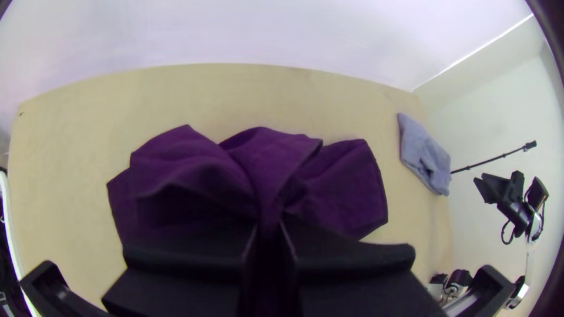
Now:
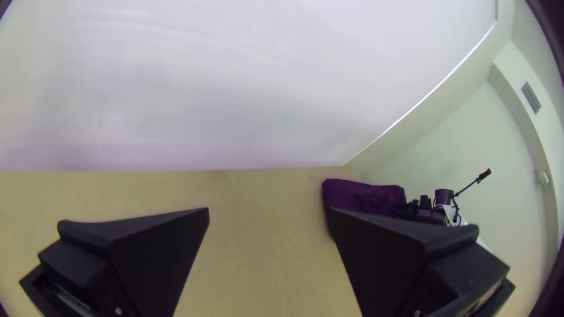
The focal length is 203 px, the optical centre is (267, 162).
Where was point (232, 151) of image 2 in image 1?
[303, 60]
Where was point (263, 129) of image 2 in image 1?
[338, 39]
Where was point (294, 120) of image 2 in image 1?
[369, 34]
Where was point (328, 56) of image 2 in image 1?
out of view
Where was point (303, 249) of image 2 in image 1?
[382, 165]
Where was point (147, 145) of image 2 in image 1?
[212, 49]
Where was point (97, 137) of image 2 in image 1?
[153, 43]
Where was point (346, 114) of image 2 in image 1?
[416, 39]
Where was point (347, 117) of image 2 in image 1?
[416, 43]
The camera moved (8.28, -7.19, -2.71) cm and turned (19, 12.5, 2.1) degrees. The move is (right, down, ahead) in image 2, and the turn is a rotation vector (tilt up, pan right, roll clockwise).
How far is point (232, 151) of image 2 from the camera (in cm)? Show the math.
Same point in image 1: (303, 60)
Lens distortion: too large to triangulate
Depth by eye ≈ 62.5 cm
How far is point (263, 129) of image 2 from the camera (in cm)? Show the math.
Same point in image 1: (338, 39)
Lens distortion: too large to triangulate
Depth by eye ≈ 59.3 cm
